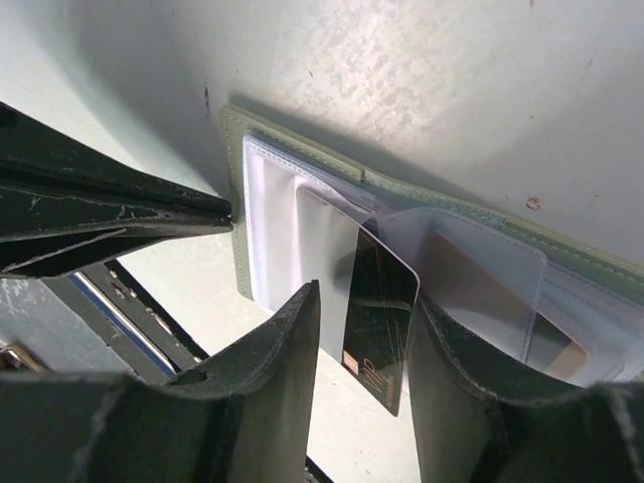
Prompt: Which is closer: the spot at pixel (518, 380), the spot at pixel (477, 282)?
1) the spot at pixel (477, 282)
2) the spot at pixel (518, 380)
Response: 2

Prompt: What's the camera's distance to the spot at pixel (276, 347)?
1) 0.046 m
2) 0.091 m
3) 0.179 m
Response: 2

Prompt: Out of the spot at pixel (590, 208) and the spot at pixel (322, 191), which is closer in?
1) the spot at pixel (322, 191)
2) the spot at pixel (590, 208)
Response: 2

